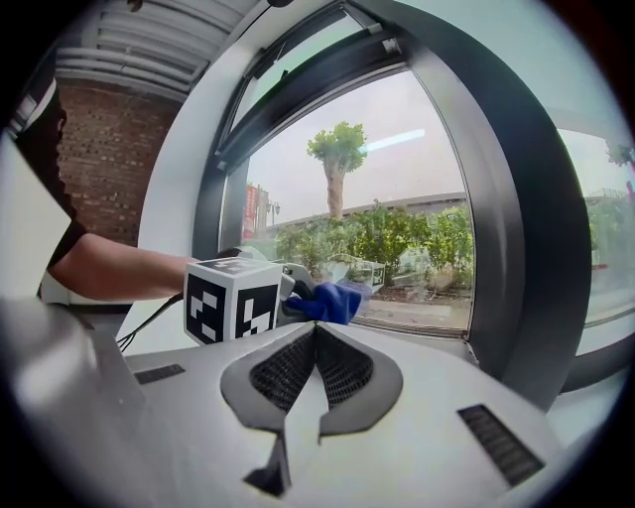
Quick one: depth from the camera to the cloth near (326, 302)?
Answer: about 21.4 cm
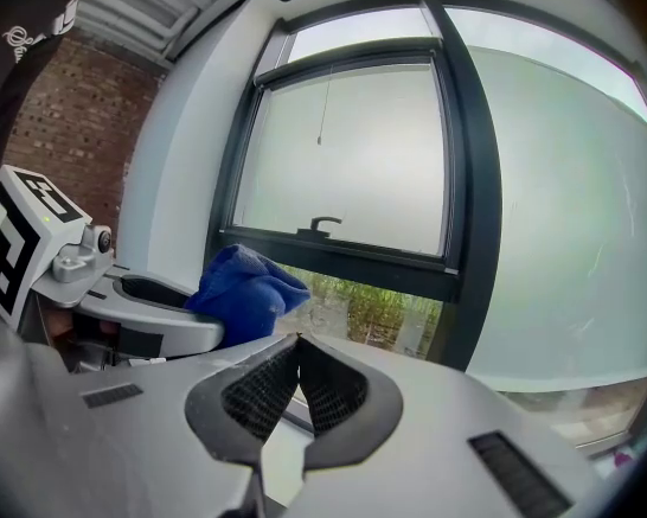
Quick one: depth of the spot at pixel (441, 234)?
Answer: about 43.5 cm
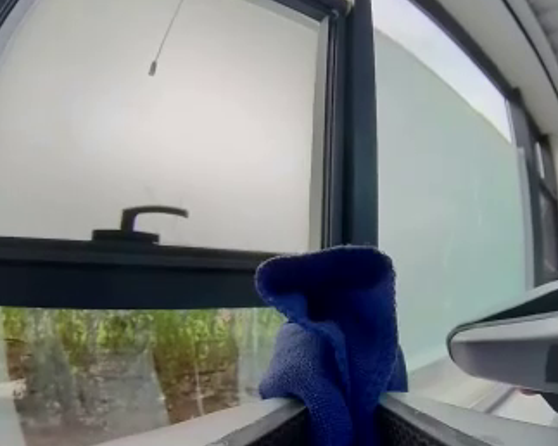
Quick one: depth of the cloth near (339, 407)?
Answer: about 7.5 cm
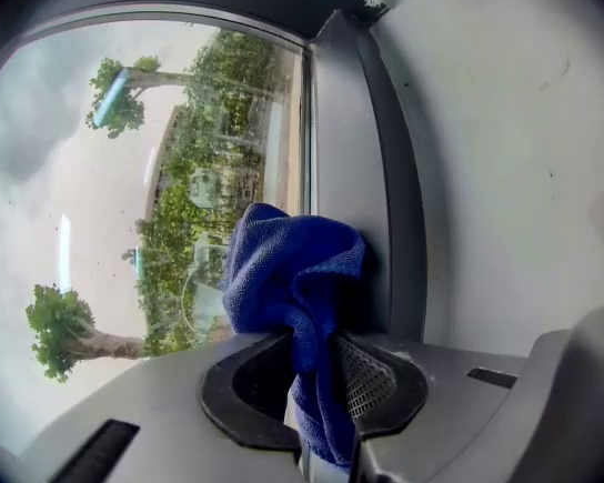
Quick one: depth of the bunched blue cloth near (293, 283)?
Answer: about 9.5 cm
